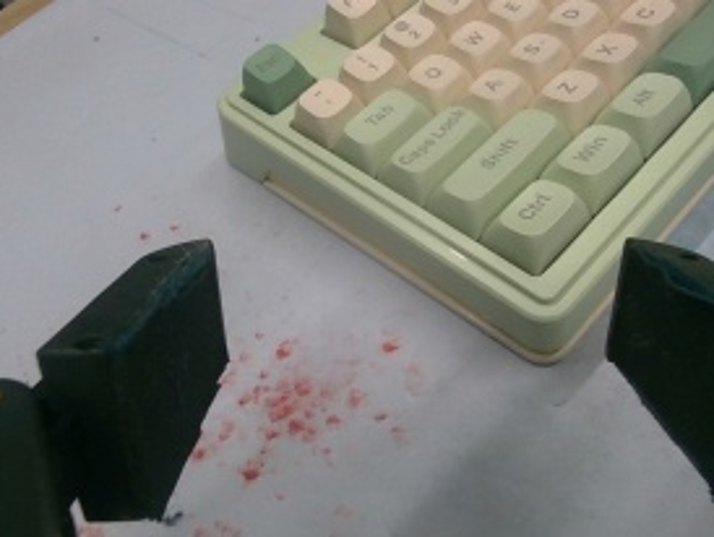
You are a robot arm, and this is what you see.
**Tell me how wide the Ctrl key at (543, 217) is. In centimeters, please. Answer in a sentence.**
A gripper closing on the Ctrl key at (543, 217) needs an opening of about 2.2 centimeters.

